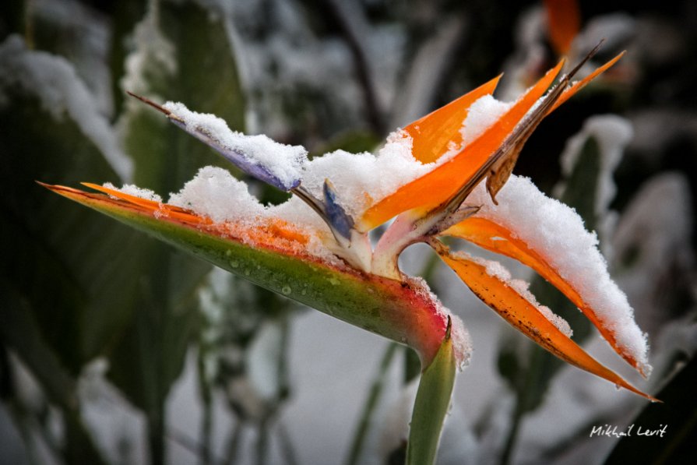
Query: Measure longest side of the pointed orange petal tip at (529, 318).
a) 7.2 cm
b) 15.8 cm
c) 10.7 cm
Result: c
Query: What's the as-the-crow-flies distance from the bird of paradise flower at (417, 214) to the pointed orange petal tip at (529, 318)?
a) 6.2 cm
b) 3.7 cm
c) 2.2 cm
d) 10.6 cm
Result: a
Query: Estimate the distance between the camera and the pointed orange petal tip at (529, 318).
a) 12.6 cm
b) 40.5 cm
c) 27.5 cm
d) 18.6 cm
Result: c
